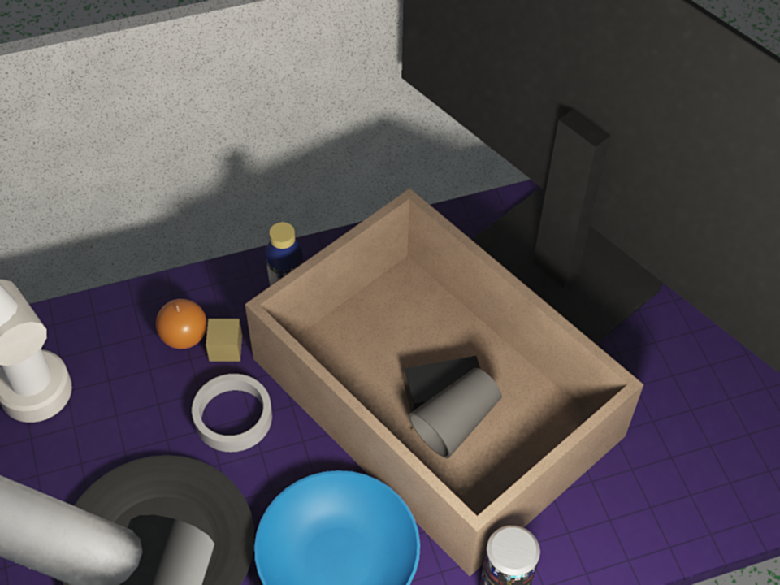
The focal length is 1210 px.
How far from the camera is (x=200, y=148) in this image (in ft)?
5.484

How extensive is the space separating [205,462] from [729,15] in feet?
6.929

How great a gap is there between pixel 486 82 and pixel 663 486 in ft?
1.716

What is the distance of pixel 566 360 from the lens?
55.85 inches

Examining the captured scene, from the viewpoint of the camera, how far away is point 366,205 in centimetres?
189.1

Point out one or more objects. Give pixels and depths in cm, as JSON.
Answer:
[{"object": "cup", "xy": [456, 412], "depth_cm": 136.0}]

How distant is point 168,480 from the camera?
54.70 inches

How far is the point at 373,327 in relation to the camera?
1522 millimetres

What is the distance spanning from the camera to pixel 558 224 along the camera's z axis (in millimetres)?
1474

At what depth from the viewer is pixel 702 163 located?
1251mm

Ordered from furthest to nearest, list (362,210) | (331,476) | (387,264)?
(362,210) > (387,264) > (331,476)

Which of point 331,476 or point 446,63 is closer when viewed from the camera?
point 331,476

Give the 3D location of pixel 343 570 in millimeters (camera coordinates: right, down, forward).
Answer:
(-52, 307, 1336)

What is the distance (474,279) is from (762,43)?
1.781 meters

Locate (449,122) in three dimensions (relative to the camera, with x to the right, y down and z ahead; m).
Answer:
(0.089, -0.252, 1.795)

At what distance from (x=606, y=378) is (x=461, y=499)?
0.706 ft

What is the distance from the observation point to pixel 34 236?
1.707 metres

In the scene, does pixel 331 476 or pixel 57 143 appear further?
pixel 57 143
